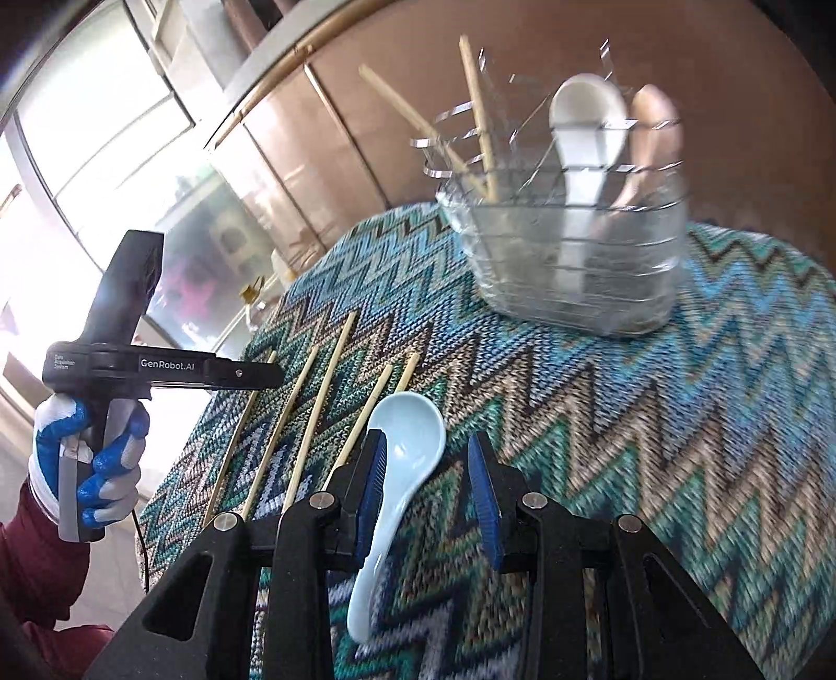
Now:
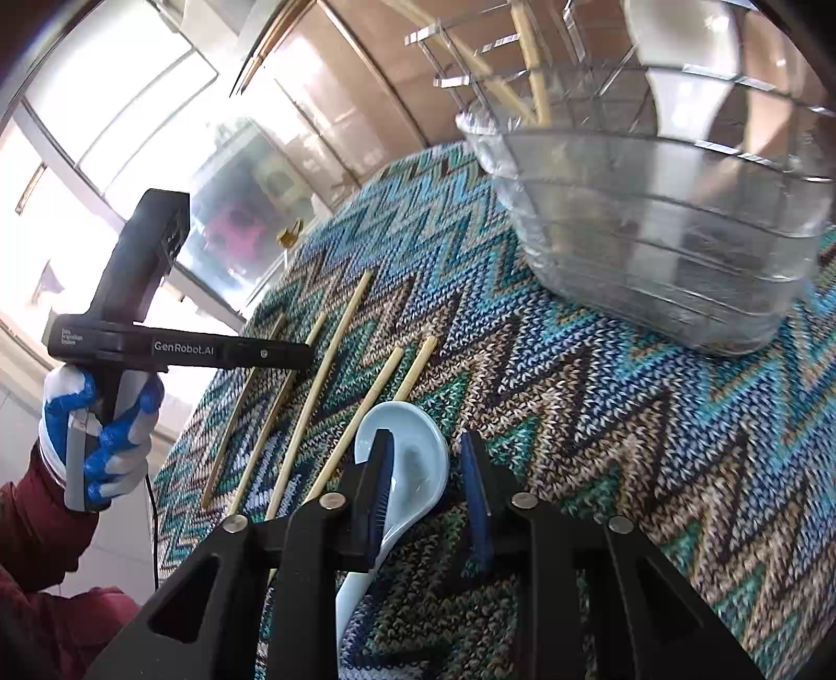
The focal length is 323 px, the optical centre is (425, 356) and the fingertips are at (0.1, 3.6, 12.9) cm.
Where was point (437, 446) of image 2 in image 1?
[437, 422]
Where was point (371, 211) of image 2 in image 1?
[346, 264]
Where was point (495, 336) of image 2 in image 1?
[463, 348]
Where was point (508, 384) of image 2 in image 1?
[477, 378]
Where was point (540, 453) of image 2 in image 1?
[508, 418]
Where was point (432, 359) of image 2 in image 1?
[417, 370]
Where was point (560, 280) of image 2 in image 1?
[507, 303]
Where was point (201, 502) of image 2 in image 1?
[203, 522]
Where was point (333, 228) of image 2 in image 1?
[314, 278]
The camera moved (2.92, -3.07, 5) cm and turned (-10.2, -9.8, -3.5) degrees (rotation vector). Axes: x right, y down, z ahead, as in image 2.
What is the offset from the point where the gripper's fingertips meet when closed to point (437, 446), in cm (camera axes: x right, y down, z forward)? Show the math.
In image 1: (437, 422)
Lens distortion: small
Without the rotation = (437, 422) rotated by (10.2, 9.8, 3.5) degrees = (490, 367)
Disparity in y = 367 - 446 = -79 px
Pixels from centre = 367 - 356 = 11 px
Depth = (focal length · move down - pixels from centre · move ahead) / disparity = (323 · (-3.07) - 11 · 5) / (-79) = (-991.61 - 55) / (-79) = -1046.61 / (-79) = 13.2 cm
Right of the camera = (x - centre x) · depth / focal length = (437 - 425) · 13.2 / 323 = 0.5 cm
Down from the camera = (y - centre y) · depth / focal length = (446 - 356) · 13.2 / 323 = 3.7 cm
From the fingertips = (right, down, depth) - fingertips = (0.5, 3.7, 13.2) - (0.1, 3.6, 12.9) = (0.4, 0.1, 0.3) cm
Between the fingers? yes
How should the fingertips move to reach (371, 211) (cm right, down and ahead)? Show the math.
In image 1: (346, 264)
Lens distortion: small
Without the rotation = (346, 264) rotated by (10.2, 9.8, 3.5) degrees = (407, 198)
Disparity in x = 407 - 371 = 36 px
Pixels from centre = 407 - 425 = -18 px
Depth = (focal length · move right - pixels from centre · move ahead) / disparity = (323 · 2.92 - (-18) · 5) / 36 = (943.16 - (-90)) / 36 = 1033.16 / 36 = 28.7 cm
Right of the camera ≈ -5.2 cm
Down from the camera ≈ -13.9 cm
From the fingertips = (right, down, depth) - fingertips = (-5.2, -13.9, 28.7) - (0.1, 3.6, 12.9) = (-5.3, -17.5, 15.8) cm
Between the fingers? no
